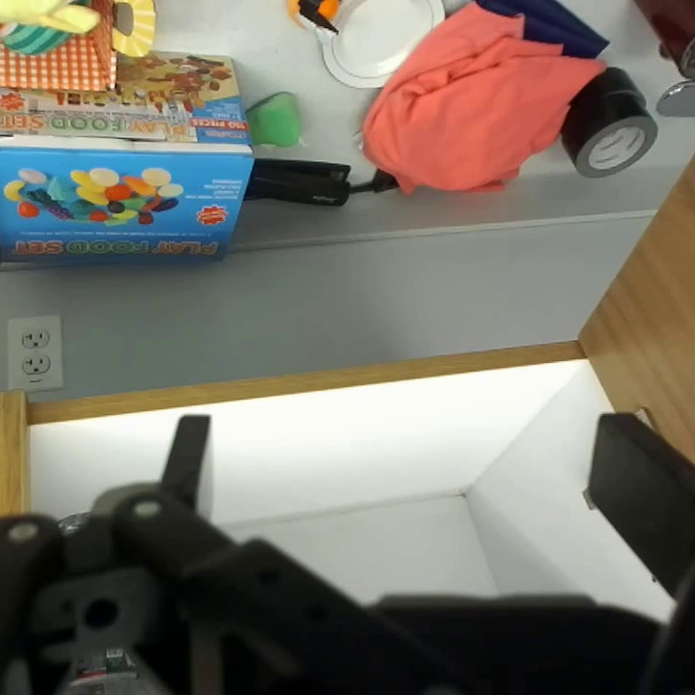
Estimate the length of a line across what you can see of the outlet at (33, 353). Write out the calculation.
Physical span ~ 6.6 cm
Edges: (8, 354), (61, 353)
Span in pixels = sqrt((61 - 8)**2 + (354 - 353)**2) = 53 px
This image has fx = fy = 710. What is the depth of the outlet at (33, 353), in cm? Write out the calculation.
Depth = focal length * physical span / span in pixels = 710 * 6.6 / 53 = 88.4 cm
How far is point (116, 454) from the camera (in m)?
0.549
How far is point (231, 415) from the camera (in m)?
0.530
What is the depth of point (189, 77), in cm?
81.9
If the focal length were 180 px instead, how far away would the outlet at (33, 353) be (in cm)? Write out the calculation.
Depth = focal length * physical span / span in pixels = 180 * 6.6 / 53 = 22.4 cm
